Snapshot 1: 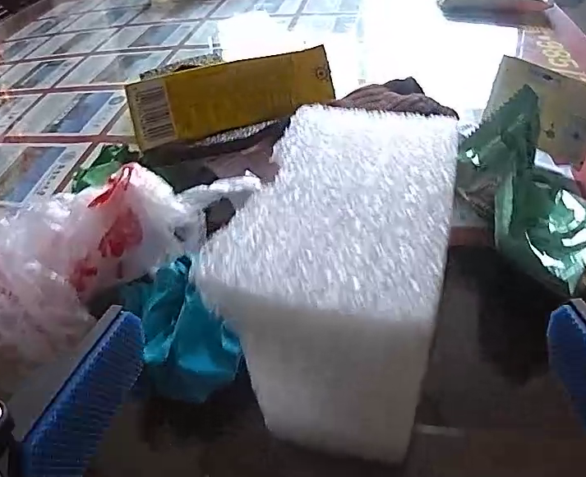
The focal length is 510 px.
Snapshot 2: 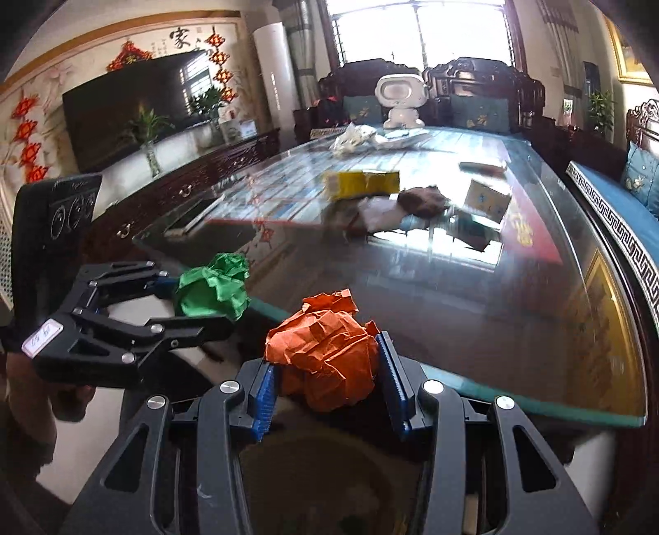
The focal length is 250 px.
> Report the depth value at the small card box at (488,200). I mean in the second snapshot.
approx. 11.7 inches
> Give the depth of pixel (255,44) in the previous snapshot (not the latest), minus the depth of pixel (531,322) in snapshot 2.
10.5 inches
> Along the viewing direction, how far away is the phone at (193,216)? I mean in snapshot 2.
approx. 19.0 inches
